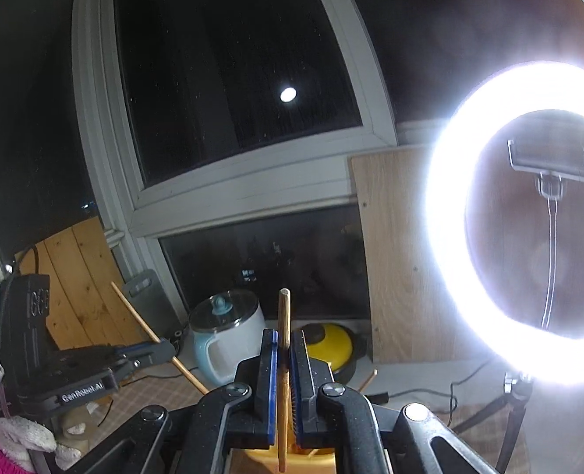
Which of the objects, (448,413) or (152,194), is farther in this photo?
(152,194)

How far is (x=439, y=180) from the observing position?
0.210 m

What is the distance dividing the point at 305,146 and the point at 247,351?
433 mm

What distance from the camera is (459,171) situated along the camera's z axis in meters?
0.190

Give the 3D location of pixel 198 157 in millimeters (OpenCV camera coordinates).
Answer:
(-219, -193, 596)

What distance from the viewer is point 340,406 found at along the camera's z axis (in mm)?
66

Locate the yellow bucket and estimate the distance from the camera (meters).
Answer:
(311,473), 0.236 meters

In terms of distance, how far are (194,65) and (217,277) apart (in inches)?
22.85

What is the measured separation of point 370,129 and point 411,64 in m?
0.176

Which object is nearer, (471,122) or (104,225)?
(471,122)

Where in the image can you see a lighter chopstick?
(283, 311)

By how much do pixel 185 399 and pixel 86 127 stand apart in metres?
0.803

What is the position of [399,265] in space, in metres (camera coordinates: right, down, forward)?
(0.193, 0.047, 0.456)

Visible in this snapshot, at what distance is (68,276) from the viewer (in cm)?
48.9

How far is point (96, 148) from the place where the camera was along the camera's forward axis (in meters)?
0.611

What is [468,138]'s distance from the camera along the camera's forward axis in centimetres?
17.1

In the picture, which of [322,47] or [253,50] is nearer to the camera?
[322,47]

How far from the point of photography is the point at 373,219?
0.456 meters

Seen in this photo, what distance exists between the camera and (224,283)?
749mm
